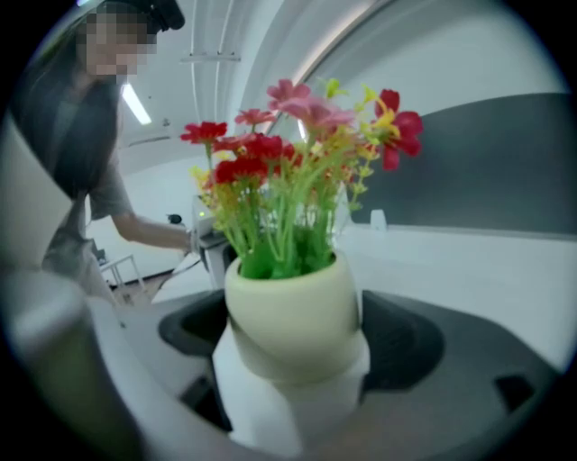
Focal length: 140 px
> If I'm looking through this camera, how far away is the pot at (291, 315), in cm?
5.1
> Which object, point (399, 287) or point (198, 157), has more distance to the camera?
point (198, 157)
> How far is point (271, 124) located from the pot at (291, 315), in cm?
157.4
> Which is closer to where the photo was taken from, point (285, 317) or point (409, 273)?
point (285, 317)
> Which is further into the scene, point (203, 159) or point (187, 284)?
point (203, 159)
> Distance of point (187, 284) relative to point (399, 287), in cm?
50.7
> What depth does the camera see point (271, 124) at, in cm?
117.3
